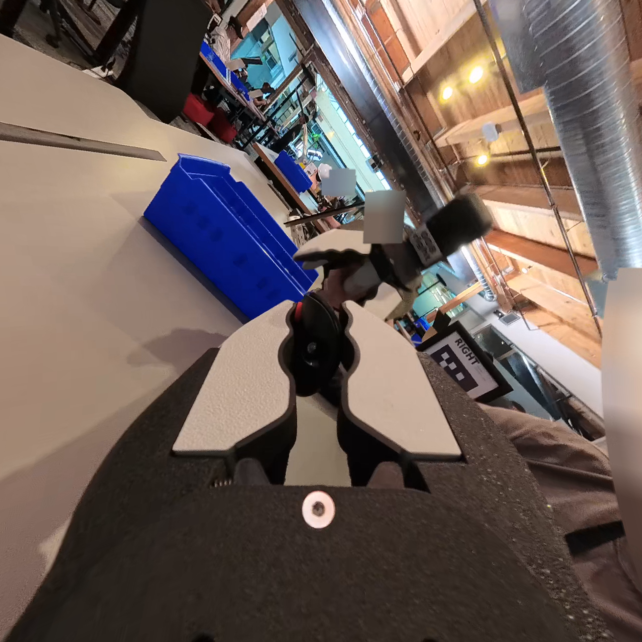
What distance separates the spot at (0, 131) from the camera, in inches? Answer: Roughly 10.6 in.
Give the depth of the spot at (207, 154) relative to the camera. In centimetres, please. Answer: I'd estimate 91.9 cm.
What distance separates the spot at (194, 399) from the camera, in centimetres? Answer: Approximately 7.5 cm.
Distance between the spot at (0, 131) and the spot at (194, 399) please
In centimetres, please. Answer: 40.4 cm or so.
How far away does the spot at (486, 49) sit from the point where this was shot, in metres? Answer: 3.333 m or so.
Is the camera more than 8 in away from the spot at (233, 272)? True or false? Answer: true
